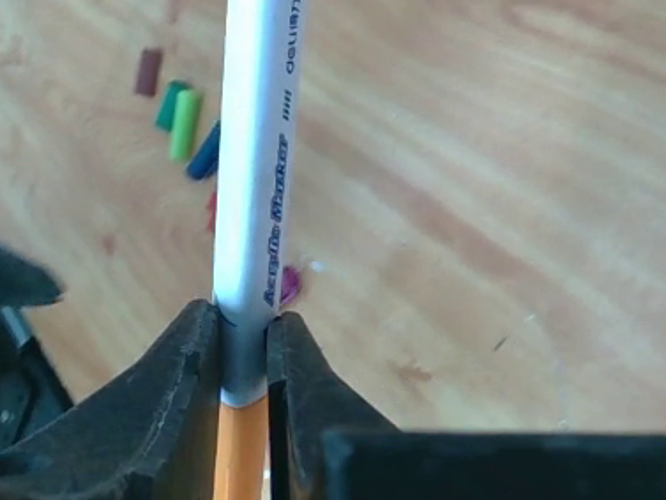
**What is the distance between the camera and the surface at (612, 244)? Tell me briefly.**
278 millimetres.

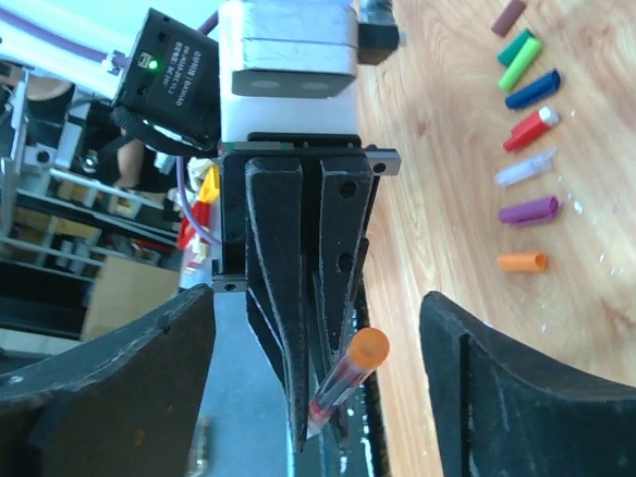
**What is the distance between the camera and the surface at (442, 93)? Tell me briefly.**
442 millimetres.

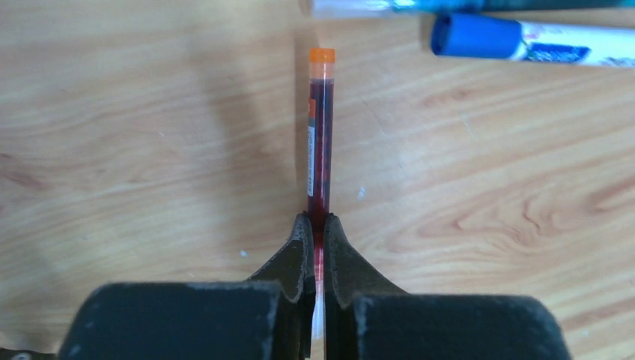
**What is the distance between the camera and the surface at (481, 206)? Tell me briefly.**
170 millimetres.

